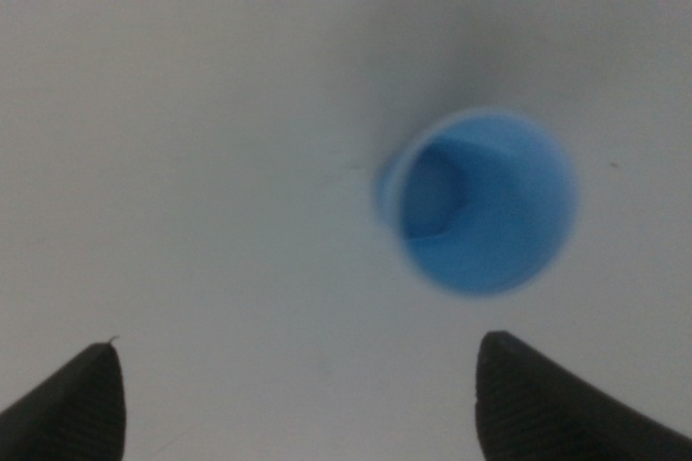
In the left-right direction, how far is the cup from the fingers, in cm? A rough figure will do. Format: JSON Use signs: + is left.
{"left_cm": -9}
Would the hand remain short of the cup following a 30 cm forward move along its axis? Format: JSON
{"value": false}
